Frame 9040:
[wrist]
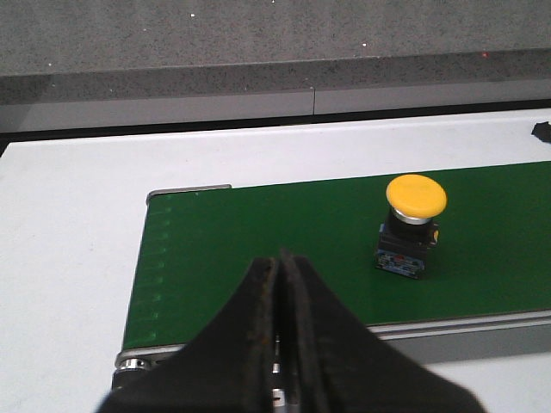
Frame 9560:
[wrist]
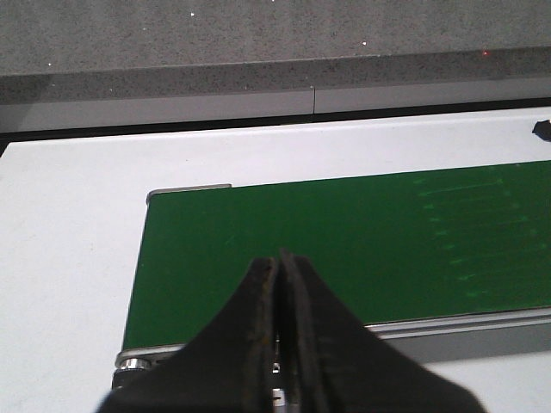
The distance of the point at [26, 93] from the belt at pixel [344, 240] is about forty-four centimetres.
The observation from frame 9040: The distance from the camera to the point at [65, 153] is fifty-five centimetres.
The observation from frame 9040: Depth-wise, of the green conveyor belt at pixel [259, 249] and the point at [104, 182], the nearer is the green conveyor belt at pixel [259, 249].
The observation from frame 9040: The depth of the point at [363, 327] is eight centimetres.
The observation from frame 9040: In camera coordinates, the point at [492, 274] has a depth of thirty-two centimetres.
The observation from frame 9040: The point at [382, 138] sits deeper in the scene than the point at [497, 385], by twenty-three centimetres.
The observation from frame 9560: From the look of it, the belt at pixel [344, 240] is thirty-five centimetres from the camera.
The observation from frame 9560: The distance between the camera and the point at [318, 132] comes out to fifty-seven centimetres.
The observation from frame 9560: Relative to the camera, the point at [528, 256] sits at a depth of thirty-three centimetres.
